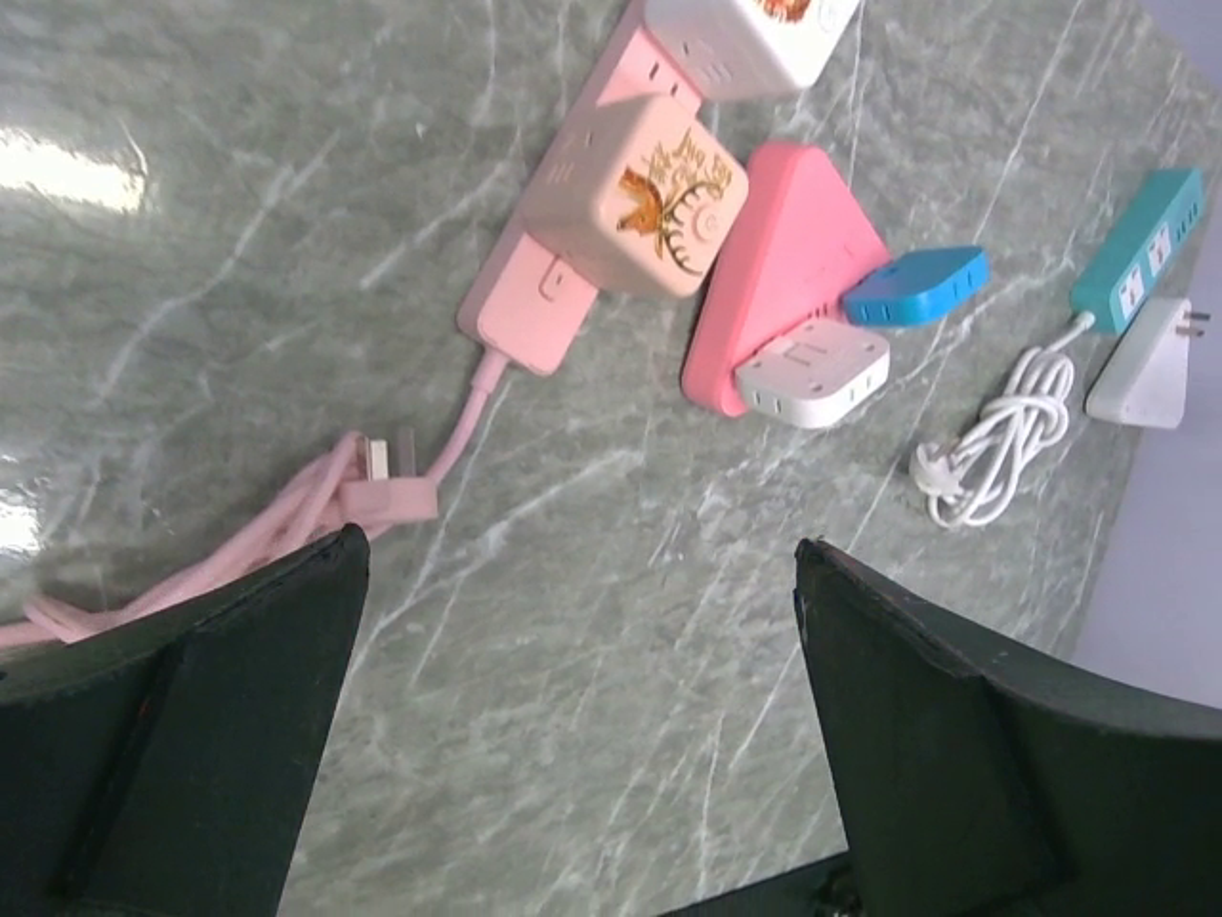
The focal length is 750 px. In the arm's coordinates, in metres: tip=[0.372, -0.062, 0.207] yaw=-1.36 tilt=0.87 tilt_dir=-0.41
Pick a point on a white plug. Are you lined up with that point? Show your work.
White plug: at (812, 377)
Spot straight below the gripper: (343, 429)
Offset right in the picture ≈ 0.197 m
Offset up in the picture ≈ 0.017 m
Picture right, in the arm's axes = (cos(yaw), sin(yaw)) = (cos(-1.36), sin(-1.36)) = (0.209, -0.978)
Picture up, in the arm's axes = (-sin(yaw), cos(yaw)) = (0.978, 0.209)
Move = offset right × picture right + offset up × picture up = 0.197 × (0.209, -0.978) + 0.017 × (0.978, 0.209) = (0.058, -0.189) m
New position = tip + move = (0.372, -0.062) + (0.058, -0.189) = (0.430, -0.251) m
Distance to move = √(0.058² + (-0.189)²) = 0.198 m
Lined up (within 0.02 m)? 0.198 ≥ 0.02, so no
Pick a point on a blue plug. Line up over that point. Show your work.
Blue plug: at (927, 285)
Spot straight below the gripper: (343, 429)
Offset right in the picture ≈ 0.263 m
Offset up in the picture ≈ 0.060 m
Picture right, in the arm's axes = (cos(yaw), sin(yaw)) = (cos(-1.36), sin(-1.36)) = (0.209, -0.978)
Picture up, in the arm's axes = (-sin(yaw), cos(yaw)) = (0.978, 0.209)
Move = offset right × picture right + offset up × picture up = 0.263 × (0.209, -0.978) + 0.060 × (0.978, 0.209) = (0.114, -0.245) m
New position = tip + move = (0.372, -0.062) + (0.114, -0.245) = (0.486, -0.307) m
Distance to move = √(0.114² + (-0.245)²) = 0.270 m
Already lined up (within 0.02 m)? 0.270 ≥ 0.02, so no
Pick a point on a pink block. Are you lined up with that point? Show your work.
Pink block: at (804, 243)
Spot straight below the gripper: (343, 429)
Offset right in the picture ≈ 0.220 m
Offset up in the picture ≈ 0.079 m
Picture right, in the arm's axes = (cos(yaw), sin(yaw)) = (cos(-1.36), sin(-1.36)) = (0.209, -0.978)
Picture up, in the arm's axes = (-sin(yaw), cos(yaw)) = (0.978, 0.209)
Move = offset right × picture right + offset up × picture up = 0.220 × (0.209, -0.978) + 0.079 × (0.978, 0.209) = (0.123, -0.199) m
New position = tip + move = (0.372, -0.062) + (0.123, -0.199) = (0.495, -0.261) m
Distance to move = √(0.123² + (-0.199)²) = 0.234 m
Lined up (within 0.02 m)? 0.234 ≥ 0.02, so no
